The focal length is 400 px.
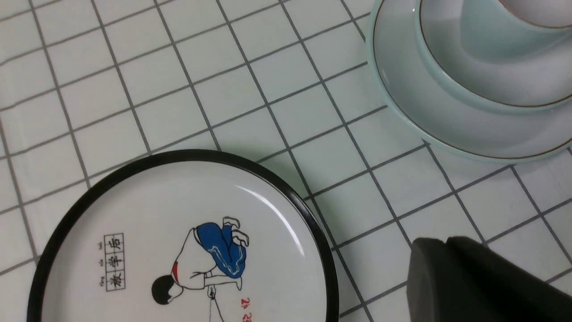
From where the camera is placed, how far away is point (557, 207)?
288 millimetres

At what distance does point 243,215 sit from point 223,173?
0.032m

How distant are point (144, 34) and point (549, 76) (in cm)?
31.0

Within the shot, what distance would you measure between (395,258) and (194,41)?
226 millimetres

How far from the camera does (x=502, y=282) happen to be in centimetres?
9.2

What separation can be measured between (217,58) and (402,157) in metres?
0.163

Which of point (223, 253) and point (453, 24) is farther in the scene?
point (453, 24)

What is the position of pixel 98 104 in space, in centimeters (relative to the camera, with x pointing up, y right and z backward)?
(4.7, -14.4, -30.8)

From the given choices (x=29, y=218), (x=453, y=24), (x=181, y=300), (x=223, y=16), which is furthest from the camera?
(x=223, y=16)

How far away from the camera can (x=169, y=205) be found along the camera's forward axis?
0.912 ft

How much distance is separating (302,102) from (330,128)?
0.030 m

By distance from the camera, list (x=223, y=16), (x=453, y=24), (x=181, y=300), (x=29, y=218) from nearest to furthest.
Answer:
(x=181, y=300) < (x=29, y=218) < (x=453, y=24) < (x=223, y=16)

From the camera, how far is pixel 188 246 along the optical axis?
0.272m

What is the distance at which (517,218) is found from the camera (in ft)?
0.936

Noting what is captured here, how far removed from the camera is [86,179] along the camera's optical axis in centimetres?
29.1

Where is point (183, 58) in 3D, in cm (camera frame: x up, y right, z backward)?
(8.6, -8.3, -32.1)

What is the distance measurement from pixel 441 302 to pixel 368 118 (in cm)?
23.1

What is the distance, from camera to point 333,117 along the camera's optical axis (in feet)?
1.010

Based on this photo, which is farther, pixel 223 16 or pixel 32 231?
pixel 223 16

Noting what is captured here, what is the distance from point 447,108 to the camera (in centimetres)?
29.6

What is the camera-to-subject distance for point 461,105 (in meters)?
0.295

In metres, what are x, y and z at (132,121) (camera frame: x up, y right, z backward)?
(0.033, -0.117, -0.305)

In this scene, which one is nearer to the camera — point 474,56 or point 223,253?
point 223,253
